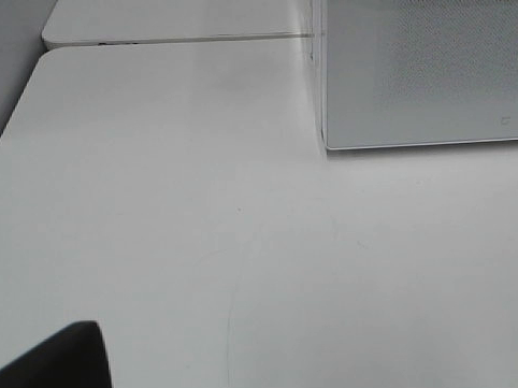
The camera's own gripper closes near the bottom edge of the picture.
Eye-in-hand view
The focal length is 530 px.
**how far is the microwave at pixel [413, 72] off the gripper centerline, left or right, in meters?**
Around 0.088m to the right.

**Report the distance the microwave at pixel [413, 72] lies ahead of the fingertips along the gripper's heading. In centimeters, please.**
It's 38.3cm.

